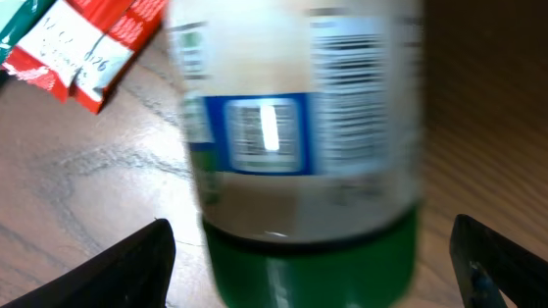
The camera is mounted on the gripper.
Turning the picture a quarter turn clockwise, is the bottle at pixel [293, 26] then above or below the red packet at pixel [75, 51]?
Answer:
below
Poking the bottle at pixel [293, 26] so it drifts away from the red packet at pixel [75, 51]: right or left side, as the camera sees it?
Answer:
left
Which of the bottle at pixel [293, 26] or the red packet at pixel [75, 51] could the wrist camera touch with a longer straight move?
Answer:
the red packet
